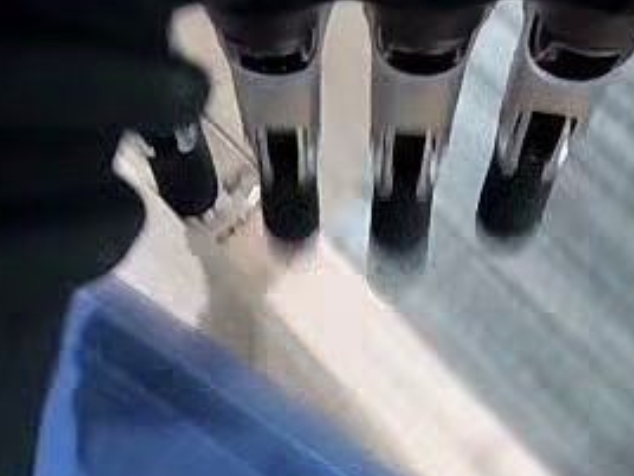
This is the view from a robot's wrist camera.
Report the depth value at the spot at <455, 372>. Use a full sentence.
The depth of the spot at <455, 372> is 602 mm.
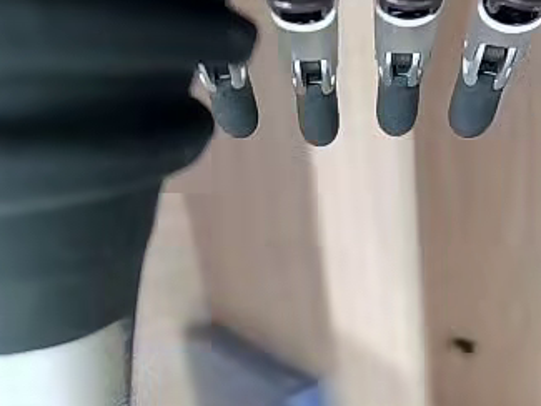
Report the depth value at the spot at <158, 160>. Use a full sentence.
The depth of the spot at <158, 160> is 63 mm.
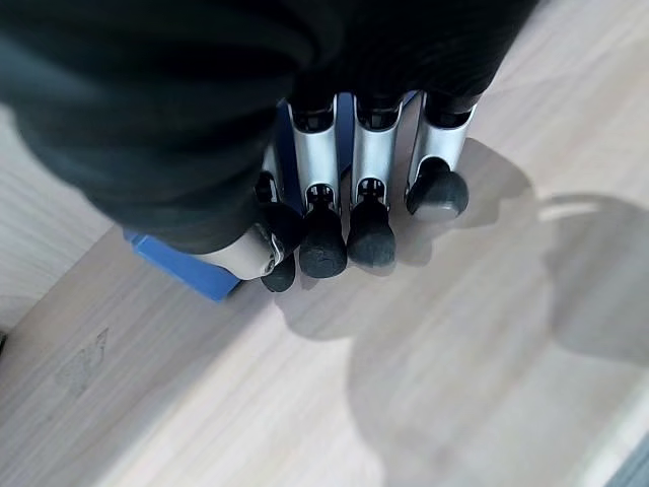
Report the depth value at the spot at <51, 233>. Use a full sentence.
The depth of the spot at <51, 233> is 305 mm.
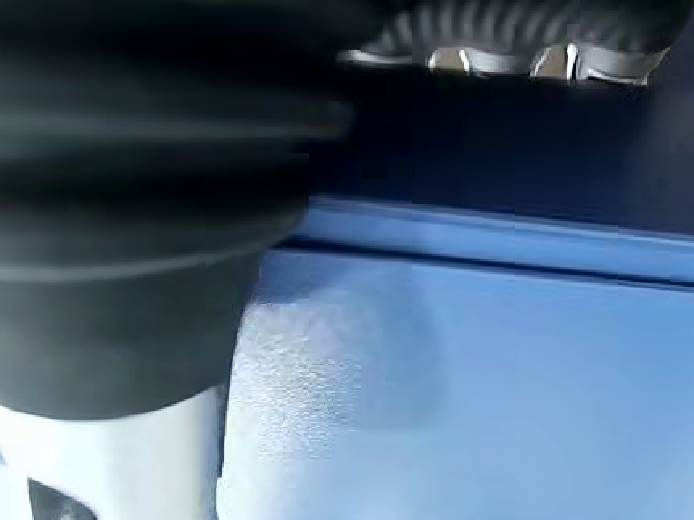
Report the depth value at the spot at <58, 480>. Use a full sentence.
The depth of the spot at <58, 480> is 95 mm.
